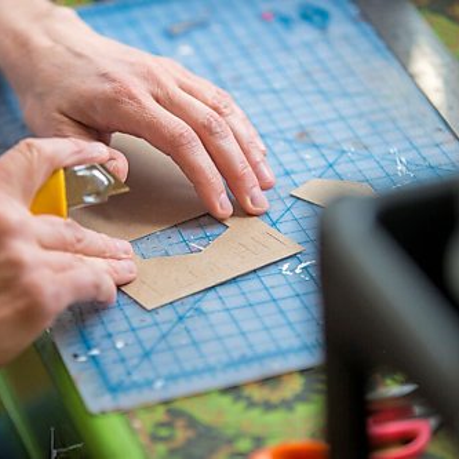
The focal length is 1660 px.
Is the metal blade at pixel x=91, y=185 in excess of 400mm from the lens?
Answer: Yes
Distance from camera to point x=131, y=235 minus distance to point x=430, y=272: what is it? (in millimetres) Answer in a sentence.
Answer: Point x=131, y=235 is farther from the camera than point x=430, y=272 by 256mm.
How far into the scene is point x=33, y=190, counting from the camera? (in millimetres) Answer in a sentence.
Answer: The camera's distance to point x=33, y=190 comes out to 858mm.
If you stretched a string from the metal blade at pixel x=91, y=185 straight to point x=430, y=272, how long would it be? (in millimetres) Answer in a sentence.
Answer: As the crow flies, the metal blade at pixel x=91, y=185 to point x=430, y=272 is 289mm.
Depth estimate for point x=108, y=57, please. (in millimetres) Answer in a sentence.
Answer: The distance from the camera to point x=108, y=57 is 1001mm.
Distance of point x=33, y=190 relative to point x=131, y=235? (in millimetres) Answer in a sentence.
Answer: Measured point to point, point x=131, y=235 and point x=33, y=190 are 98mm apart.
